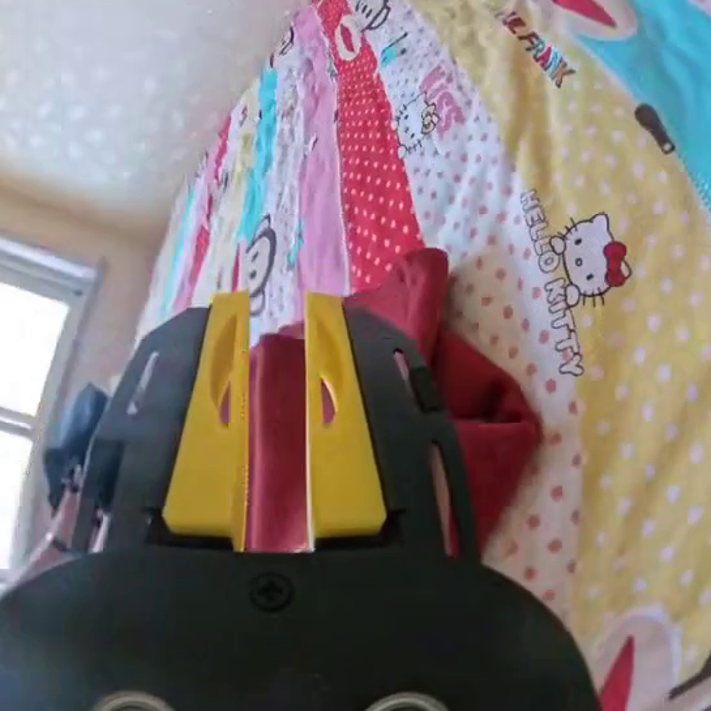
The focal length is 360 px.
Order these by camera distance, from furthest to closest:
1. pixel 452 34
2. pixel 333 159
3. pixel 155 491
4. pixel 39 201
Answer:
pixel 39 201, pixel 333 159, pixel 452 34, pixel 155 491

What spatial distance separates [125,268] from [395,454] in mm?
2087

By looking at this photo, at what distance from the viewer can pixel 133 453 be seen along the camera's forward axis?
64 mm

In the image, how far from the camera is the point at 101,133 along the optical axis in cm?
106.7

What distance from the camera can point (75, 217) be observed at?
150.0cm

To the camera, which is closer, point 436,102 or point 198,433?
point 198,433

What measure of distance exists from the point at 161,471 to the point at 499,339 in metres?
0.22

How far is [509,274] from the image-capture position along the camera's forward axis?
0.24m

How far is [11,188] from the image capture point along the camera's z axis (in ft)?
3.95

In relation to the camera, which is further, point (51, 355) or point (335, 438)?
point (51, 355)

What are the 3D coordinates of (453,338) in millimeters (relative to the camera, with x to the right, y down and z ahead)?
(67, -10, 247)

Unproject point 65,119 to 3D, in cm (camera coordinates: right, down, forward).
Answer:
(-114.1, -95.6, 95.2)

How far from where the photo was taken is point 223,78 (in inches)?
38.15

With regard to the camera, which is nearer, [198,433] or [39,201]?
[198,433]

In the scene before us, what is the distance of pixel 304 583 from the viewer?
5.0 centimetres

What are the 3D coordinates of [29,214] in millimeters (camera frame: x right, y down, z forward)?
(-1710, -724, 1311)

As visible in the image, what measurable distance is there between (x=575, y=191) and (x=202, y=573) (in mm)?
272

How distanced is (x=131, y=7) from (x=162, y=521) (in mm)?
1391

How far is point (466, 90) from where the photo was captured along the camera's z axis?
0.952ft

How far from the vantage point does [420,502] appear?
69 millimetres

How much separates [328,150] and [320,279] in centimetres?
22.1

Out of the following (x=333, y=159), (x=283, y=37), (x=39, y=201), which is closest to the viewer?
(x=333, y=159)

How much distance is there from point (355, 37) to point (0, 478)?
222.3cm
